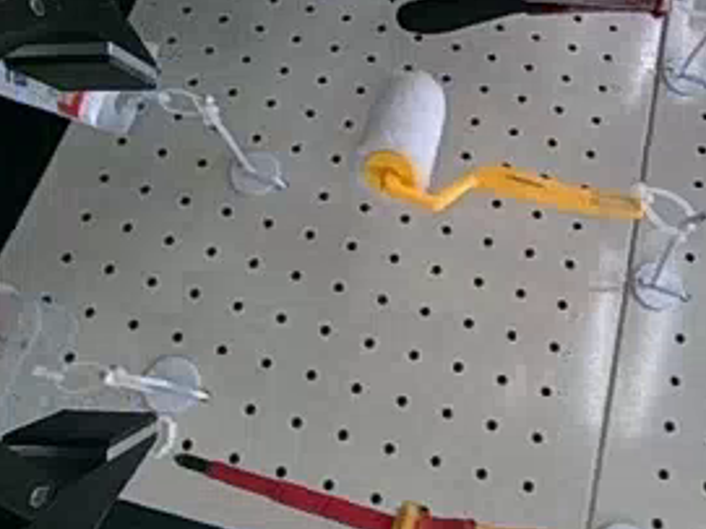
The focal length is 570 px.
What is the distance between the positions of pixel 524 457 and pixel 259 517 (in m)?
0.162

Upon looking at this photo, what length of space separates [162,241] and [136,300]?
1.67 inches

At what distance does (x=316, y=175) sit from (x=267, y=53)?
109 millimetres

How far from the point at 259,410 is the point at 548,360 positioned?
0.185 m

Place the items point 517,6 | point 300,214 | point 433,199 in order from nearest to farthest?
point 433,199
point 517,6
point 300,214

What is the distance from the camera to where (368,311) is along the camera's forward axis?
371 millimetres

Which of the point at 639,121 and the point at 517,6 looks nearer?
the point at 517,6

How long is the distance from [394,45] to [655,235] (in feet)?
0.784

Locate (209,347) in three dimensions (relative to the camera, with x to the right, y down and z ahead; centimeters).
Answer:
(-8.9, 5.2, 36.9)

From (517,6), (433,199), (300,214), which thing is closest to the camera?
(433,199)

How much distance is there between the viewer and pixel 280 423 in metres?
0.354

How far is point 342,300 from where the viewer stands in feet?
1.227

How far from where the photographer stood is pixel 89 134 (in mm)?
414

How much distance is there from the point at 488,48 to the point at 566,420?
11.00 inches

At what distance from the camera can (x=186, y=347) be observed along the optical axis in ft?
1.211

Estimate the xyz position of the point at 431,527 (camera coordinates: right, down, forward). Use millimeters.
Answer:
(34, 114, 246)

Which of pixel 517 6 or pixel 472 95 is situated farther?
pixel 472 95

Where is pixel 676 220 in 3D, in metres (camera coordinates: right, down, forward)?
(0.232, -0.032, 0.383)

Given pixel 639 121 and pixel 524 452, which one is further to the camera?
pixel 639 121

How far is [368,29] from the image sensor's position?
433 mm

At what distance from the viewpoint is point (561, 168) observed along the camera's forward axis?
395 mm

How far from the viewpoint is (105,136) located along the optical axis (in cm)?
41.3

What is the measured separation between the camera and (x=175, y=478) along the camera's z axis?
34.7 cm
